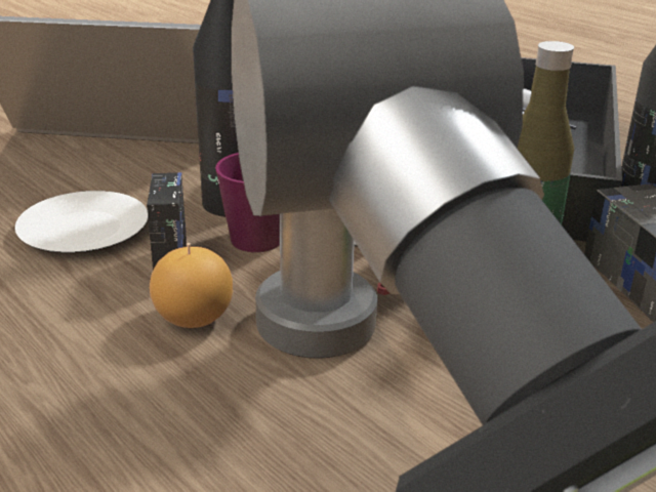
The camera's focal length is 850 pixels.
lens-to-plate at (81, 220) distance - 0.940 m
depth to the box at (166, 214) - 0.799 m
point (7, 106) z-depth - 1.129 m
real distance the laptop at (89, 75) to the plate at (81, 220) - 0.222 m
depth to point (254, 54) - 0.285 m
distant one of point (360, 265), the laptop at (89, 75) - the laptop at (89, 75)
